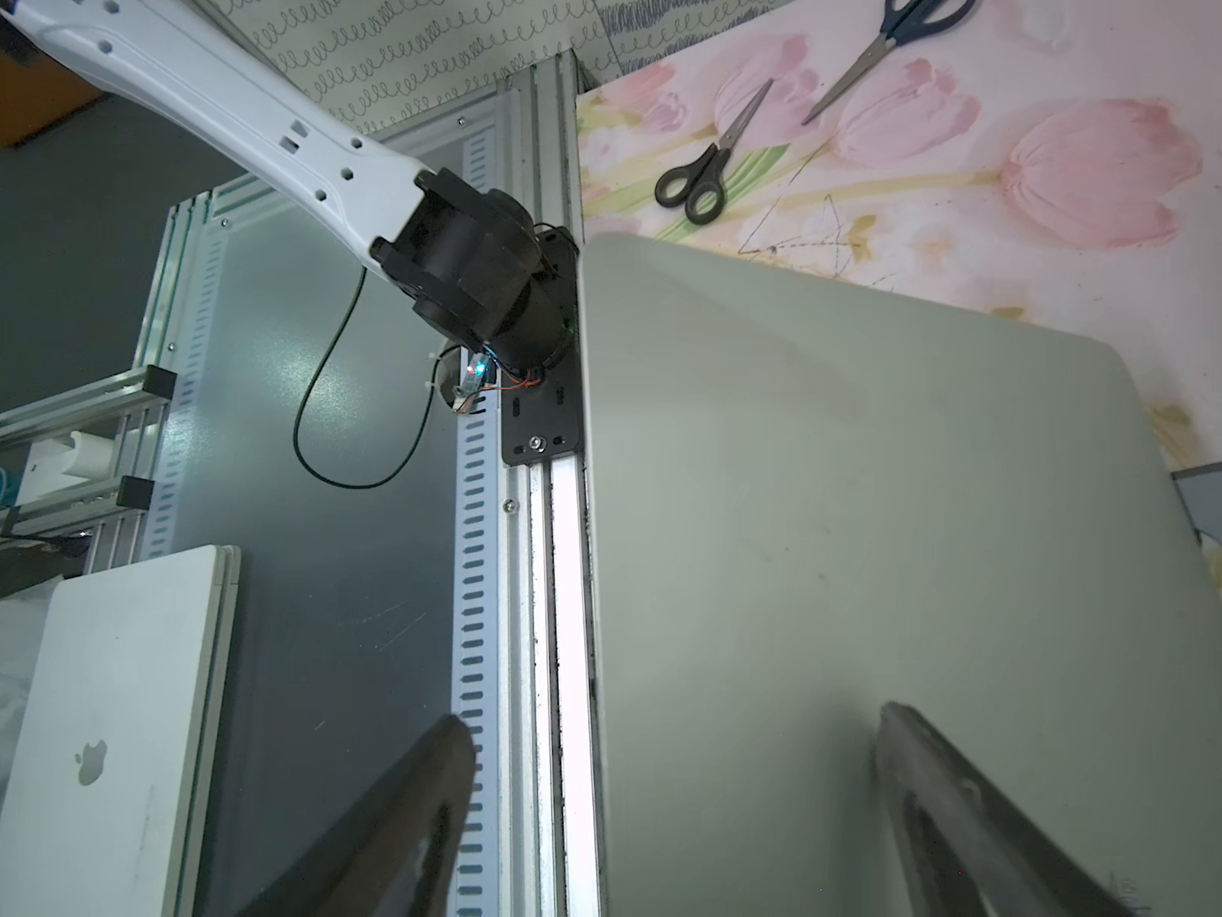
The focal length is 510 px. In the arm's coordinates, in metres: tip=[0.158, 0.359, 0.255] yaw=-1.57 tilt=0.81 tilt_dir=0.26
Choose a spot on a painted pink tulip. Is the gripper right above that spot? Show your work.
Painted pink tulip: at (1091, 170)
Where the gripper would land: (673, 740)
Offset right in the image ≈ 0.224 m
Offset up in the image ≈ 0.294 m
Image right, in the arm's axes = (cos(yaw), sin(yaw)) = (cos(-1.57), sin(-1.57)) = (0.001, -1.000)
Image up, in the arm's axes = (-sin(yaw), cos(yaw)) = (1.000, 0.001)
Move = offset right · image right + offset up · image up = 0.224 · (0.001, -1.000) + 0.294 · (1.000, 0.001) = (0.294, -0.224) m
New position = tip + move = (0.158, 0.359) + (0.294, -0.224) = (0.452, 0.135) m
Length of the move = √(0.294² + (-0.224)²) = 0.370 m
Lined up (within 0.02 m)? 0.370 ≥ 0.02, so no
